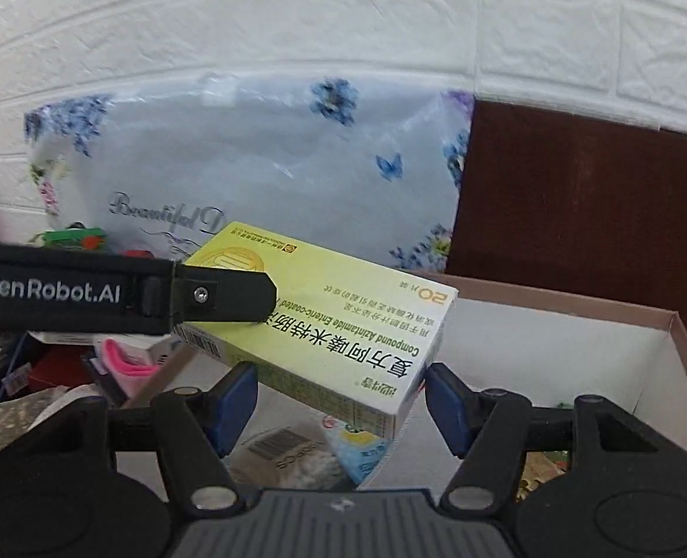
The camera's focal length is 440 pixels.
Question: The spot at pixel (268, 23) vs the barcode at (279, 454): how much deeper into the scene is the first?
Answer: about 4.1 cm

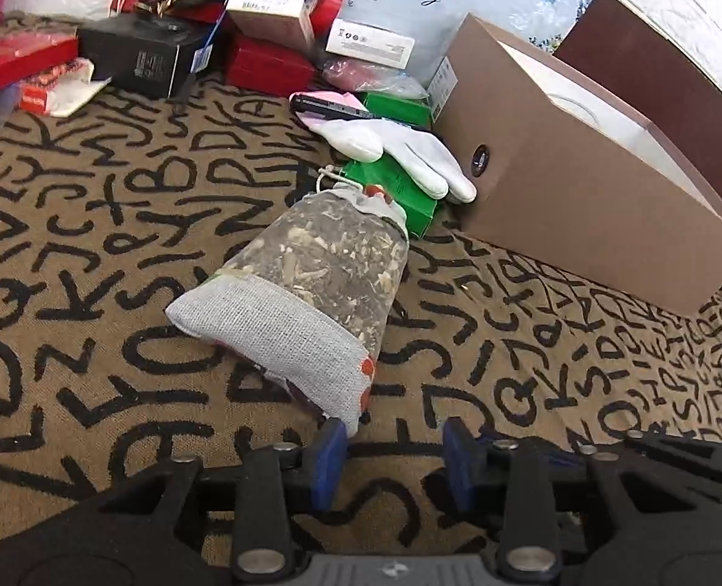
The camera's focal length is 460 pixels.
Question: The spot at pixel (445, 233) vs the letter-print cloth at (64, 282): how much deeper into the scene is the first?
Answer: about 13.2 cm

